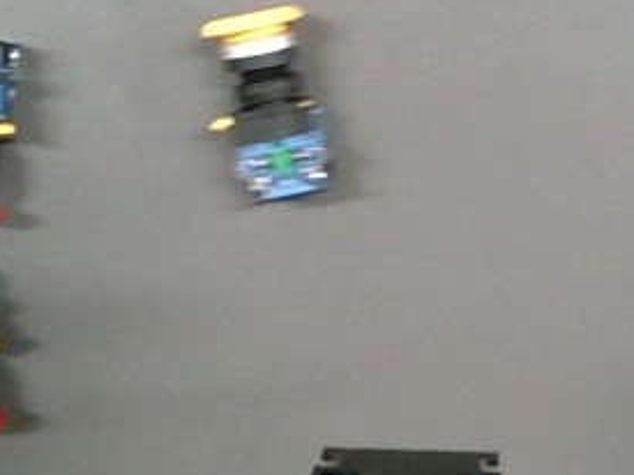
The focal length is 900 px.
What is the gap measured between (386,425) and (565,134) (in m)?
0.158

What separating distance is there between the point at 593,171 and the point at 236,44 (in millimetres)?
161

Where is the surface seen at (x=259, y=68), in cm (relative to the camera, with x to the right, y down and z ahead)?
(-2.2, -6.7, 36.2)

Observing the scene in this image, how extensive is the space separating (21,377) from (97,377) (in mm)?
35

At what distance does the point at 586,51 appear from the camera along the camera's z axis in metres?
0.372

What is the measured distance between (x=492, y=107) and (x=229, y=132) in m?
0.114

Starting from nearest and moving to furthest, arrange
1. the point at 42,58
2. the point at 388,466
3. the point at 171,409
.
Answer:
1. the point at 388,466
2. the point at 42,58
3. the point at 171,409

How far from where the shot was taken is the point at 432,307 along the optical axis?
0.404 m

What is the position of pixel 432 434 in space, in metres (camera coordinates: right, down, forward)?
(0.055, 0.093, 0.418)

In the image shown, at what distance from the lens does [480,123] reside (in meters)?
0.384

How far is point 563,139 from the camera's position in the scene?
1.252ft

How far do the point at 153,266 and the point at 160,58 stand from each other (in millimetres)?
91

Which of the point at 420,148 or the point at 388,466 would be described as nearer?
the point at 388,466

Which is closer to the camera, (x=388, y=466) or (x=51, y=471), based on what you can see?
(x=388, y=466)

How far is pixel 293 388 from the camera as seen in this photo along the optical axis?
41.9 cm

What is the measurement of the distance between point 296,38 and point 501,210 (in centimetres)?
11.6

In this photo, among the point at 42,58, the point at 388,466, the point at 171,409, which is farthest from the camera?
the point at 171,409

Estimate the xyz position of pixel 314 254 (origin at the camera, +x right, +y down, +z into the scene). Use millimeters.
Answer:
(0, 8, 404)

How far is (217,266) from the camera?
1.345 feet

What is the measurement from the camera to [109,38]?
0.393m

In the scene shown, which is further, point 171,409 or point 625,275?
point 171,409

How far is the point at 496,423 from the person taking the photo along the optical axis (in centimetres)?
41.3

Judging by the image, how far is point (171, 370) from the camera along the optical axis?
423 millimetres
